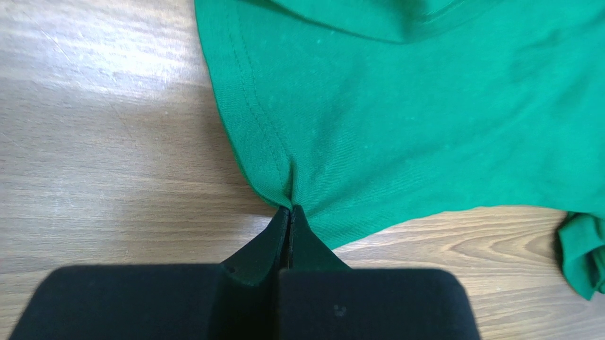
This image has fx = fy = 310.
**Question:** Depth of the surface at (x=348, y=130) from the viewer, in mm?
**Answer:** Looks like 178 mm.

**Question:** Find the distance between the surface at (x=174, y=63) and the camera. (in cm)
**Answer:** I'd say 14.1 cm.

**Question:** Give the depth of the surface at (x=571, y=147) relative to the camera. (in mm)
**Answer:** That's 250 mm.

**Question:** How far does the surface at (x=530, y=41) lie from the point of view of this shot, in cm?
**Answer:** The camera is 21.2 cm from the surface at (x=530, y=41).

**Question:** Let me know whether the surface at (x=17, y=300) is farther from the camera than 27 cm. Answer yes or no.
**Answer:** No

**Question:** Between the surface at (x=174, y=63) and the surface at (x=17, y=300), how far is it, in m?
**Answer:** 0.130 m or so.

